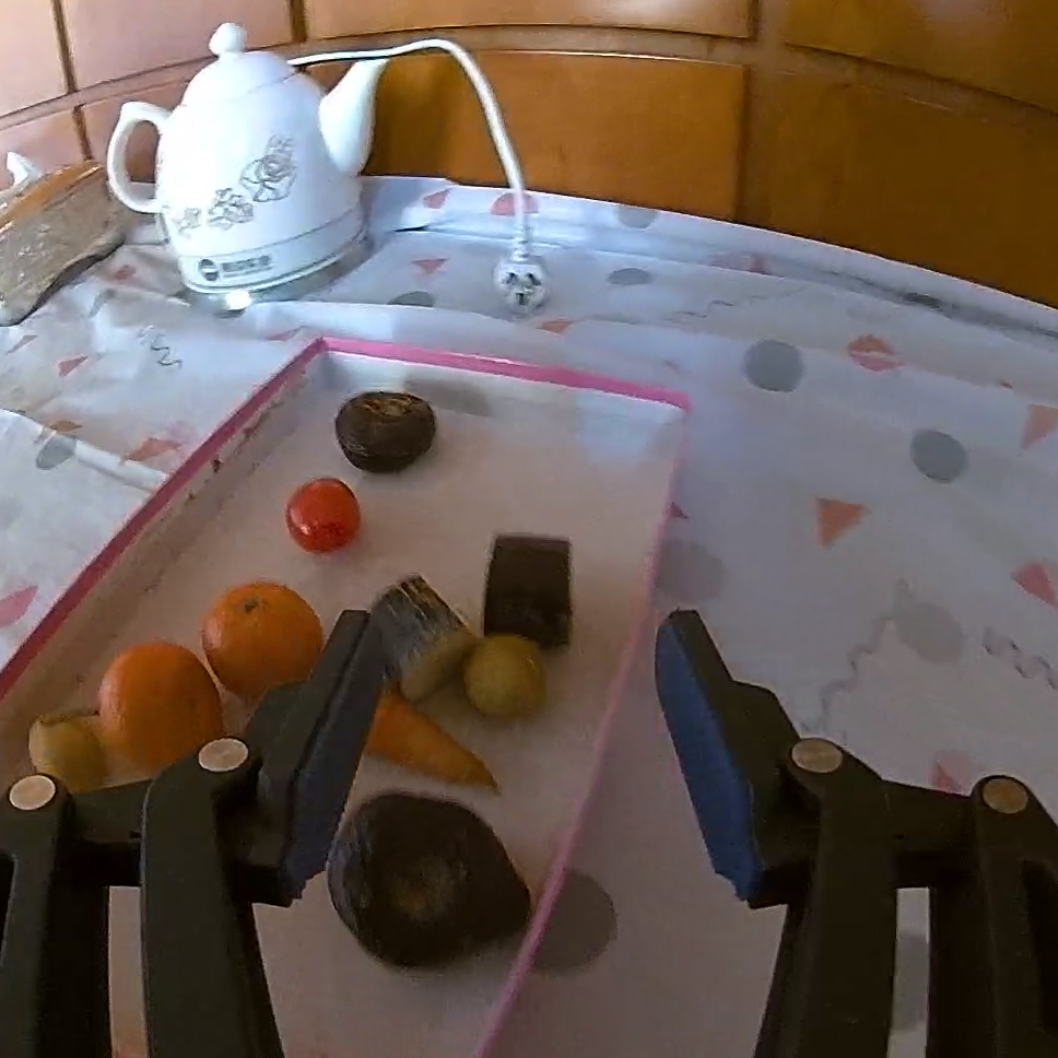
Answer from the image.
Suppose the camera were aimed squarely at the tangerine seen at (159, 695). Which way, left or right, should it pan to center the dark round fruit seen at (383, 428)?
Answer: right
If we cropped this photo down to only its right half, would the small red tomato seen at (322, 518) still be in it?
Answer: no
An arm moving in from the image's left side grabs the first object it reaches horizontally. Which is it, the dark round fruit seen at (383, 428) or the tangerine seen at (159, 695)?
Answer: the tangerine
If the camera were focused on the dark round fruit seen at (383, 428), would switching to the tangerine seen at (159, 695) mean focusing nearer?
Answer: yes
